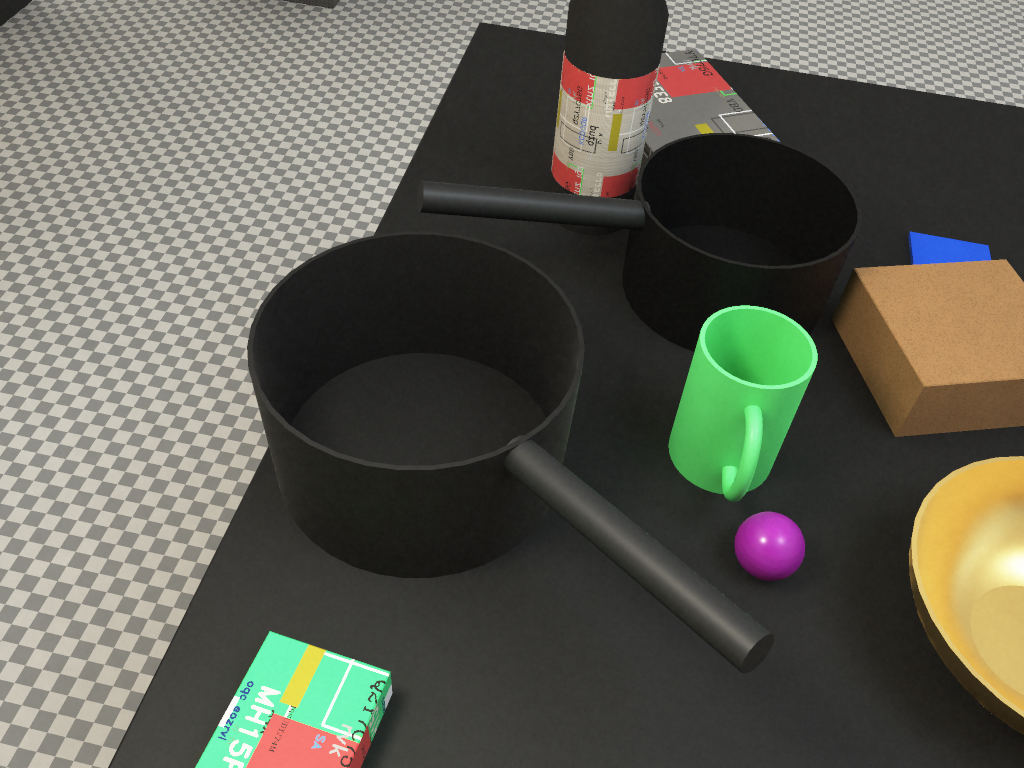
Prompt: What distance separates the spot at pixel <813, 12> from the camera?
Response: ~2713 mm

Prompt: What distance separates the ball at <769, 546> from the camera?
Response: ~564 mm

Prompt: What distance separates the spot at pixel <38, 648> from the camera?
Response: ~1279 mm

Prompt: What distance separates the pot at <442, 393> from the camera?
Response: ~677 mm

